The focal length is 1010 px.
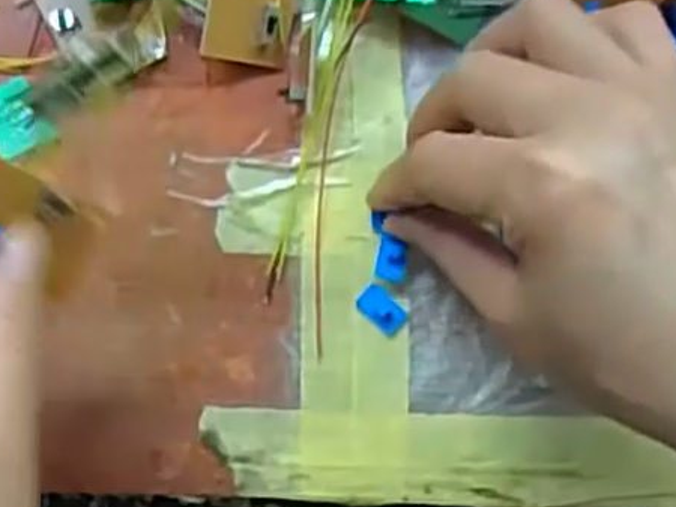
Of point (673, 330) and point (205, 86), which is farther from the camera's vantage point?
point (205, 86)

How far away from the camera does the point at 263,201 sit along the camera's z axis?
13.12 inches

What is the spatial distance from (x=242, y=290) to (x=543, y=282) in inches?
4.25

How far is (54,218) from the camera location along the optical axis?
0.263 metres

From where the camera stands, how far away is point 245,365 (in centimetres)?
32.5

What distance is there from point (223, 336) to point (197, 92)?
83 millimetres

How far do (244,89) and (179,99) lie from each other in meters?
0.022

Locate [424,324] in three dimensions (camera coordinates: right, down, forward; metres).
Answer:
(0.027, 0.023, 0.328)

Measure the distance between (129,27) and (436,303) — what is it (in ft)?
0.442

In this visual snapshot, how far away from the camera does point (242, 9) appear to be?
331 mm

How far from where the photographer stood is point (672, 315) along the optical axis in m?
0.250

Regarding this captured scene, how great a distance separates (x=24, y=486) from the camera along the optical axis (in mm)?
234

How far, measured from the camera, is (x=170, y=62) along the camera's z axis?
0.341 m

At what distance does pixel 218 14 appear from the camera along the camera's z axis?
0.329 meters

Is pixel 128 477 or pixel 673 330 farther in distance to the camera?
pixel 128 477

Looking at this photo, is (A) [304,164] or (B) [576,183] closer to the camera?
(B) [576,183]

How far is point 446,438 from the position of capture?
12.72 inches

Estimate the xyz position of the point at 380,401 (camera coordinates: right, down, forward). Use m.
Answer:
(0.013, 0.047, 0.323)

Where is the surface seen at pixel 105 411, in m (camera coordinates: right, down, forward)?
(-0.075, 0.051, 0.317)

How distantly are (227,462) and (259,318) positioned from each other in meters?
0.048

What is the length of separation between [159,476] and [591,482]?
136 millimetres
